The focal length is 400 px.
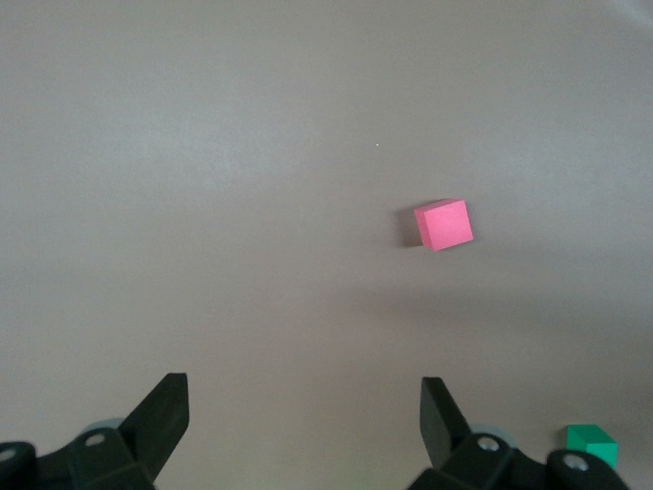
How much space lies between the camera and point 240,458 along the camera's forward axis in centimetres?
67.9

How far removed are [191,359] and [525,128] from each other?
64.3 centimetres

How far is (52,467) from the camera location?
10.1 cm

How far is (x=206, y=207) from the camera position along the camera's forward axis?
610 mm

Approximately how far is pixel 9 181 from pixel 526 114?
2.604 ft

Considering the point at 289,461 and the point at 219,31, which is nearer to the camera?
the point at 219,31

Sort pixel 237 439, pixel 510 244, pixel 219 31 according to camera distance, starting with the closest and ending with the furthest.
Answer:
pixel 219 31
pixel 510 244
pixel 237 439

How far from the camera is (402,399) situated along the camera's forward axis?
66.4 centimetres

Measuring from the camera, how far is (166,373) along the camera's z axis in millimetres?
652

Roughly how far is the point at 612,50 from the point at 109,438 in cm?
75.5

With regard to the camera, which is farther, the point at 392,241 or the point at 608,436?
the point at 608,436

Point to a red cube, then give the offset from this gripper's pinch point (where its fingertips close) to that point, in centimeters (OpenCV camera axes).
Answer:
(445, 225), offset (17.3, -9.7, 39.2)

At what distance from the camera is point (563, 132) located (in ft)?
1.960

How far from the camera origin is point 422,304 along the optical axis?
63.8 cm

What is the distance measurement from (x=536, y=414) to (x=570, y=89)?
1.739 ft

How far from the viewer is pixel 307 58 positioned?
0.576 metres

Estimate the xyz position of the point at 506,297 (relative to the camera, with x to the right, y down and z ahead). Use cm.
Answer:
(28.7, 7.8, 63.8)

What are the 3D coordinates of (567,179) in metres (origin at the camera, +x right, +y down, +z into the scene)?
(0.370, -0.109, 0.609)
